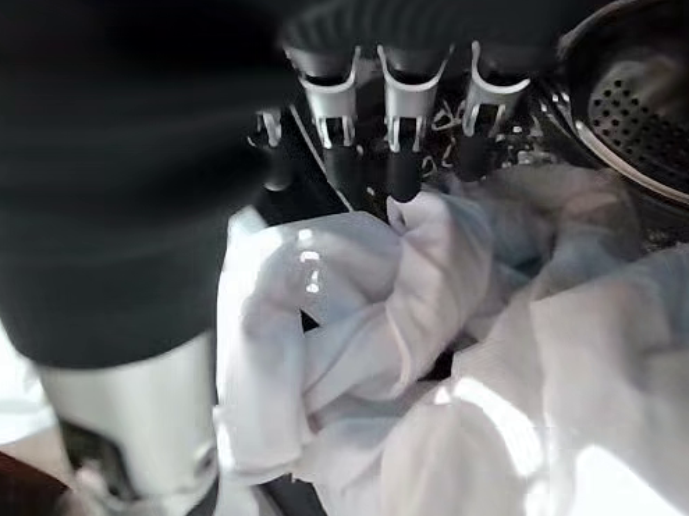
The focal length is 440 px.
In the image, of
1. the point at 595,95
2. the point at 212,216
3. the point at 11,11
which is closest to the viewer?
the point at 11,11

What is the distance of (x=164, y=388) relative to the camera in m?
0.073

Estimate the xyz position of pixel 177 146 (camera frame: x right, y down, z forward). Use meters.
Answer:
(-0.021, -0.014, 0.056)

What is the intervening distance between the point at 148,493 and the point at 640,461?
10.8 cm

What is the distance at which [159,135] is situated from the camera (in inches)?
2.10

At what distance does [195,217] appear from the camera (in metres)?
0.062

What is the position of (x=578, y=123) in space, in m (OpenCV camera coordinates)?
(0.262, -0.150, 0.504)

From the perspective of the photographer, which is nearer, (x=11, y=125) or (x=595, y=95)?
(x=11, y=125)

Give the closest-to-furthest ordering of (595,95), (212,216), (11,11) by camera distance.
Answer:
(11,11)
(212,216)
(595,95)

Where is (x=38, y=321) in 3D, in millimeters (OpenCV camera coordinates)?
(-45, 9, 65)

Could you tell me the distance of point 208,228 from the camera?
65mm

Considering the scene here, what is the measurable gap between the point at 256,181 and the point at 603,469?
0.345ft

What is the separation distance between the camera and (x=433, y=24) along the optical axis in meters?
0.071

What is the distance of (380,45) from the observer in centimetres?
7.4

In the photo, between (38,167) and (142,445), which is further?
(142,445)

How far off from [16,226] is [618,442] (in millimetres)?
127

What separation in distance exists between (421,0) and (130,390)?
0.243 ft

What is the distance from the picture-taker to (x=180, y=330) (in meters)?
0.071

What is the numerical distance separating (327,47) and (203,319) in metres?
0.048

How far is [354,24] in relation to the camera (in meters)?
0.067

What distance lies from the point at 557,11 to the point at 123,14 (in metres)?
0.063

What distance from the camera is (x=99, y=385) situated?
0.228 ft

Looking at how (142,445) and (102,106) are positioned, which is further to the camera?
(142,445)
